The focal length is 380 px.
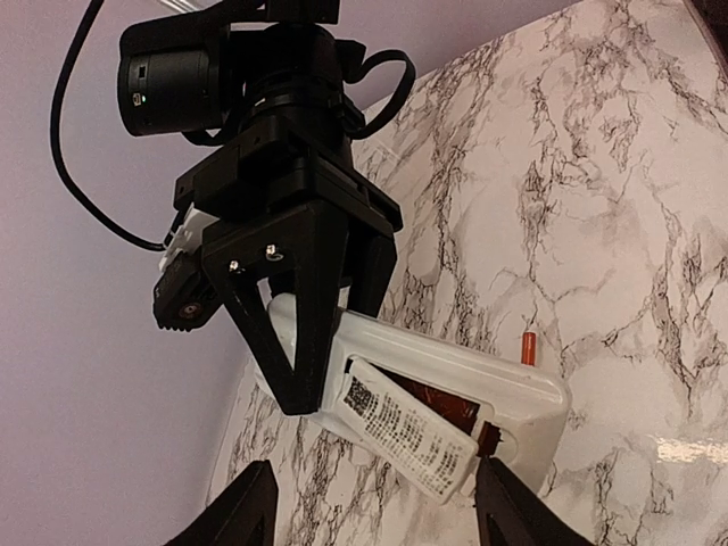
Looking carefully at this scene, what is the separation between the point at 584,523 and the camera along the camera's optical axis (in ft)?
0.611

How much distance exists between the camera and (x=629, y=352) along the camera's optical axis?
0.712 ft

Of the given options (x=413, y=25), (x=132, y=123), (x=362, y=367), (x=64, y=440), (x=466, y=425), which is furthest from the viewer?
(x=413, y=25)

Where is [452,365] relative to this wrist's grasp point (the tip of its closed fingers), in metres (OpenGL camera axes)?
(0.024, 0.027, -0.023)

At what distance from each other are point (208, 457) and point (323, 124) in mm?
667

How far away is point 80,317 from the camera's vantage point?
1.655 ft

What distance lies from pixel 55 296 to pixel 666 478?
765mm

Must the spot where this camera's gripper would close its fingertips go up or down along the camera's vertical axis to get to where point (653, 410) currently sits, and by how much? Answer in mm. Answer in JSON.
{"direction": "down", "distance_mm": 28}

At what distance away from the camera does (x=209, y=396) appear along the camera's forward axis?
637 millimetres

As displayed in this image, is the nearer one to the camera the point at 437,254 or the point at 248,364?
the point at 437,254

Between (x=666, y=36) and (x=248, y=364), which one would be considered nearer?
(x=666, y=36)

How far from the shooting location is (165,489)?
21.99 inches

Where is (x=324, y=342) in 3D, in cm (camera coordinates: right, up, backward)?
(-1.7, -2.3, -13.9)

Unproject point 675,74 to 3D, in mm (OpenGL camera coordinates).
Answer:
(290, 197, -250)

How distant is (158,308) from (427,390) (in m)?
0.161

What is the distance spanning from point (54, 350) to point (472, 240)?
0.642 meters

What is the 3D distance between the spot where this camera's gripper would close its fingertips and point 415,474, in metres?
0.029

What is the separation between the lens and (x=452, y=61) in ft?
1.900

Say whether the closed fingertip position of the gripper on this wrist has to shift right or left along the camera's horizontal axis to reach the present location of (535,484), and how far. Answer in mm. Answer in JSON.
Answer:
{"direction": "right", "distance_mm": 50}

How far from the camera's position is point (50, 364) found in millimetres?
464

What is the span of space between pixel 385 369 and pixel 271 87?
0.468ft

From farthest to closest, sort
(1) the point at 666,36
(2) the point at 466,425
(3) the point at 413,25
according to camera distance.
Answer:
1. (3) the point at 413,25
2. (1) the point at 666,36
3. (2) the point at 466,425

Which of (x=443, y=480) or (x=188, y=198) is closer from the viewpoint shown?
(x=443, y=480)

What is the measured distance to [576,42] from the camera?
14.48 inches

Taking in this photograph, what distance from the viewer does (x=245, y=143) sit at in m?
0.129

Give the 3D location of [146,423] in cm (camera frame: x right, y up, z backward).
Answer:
(-39.0, -24.7, -55.7)

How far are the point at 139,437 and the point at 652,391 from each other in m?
0.709
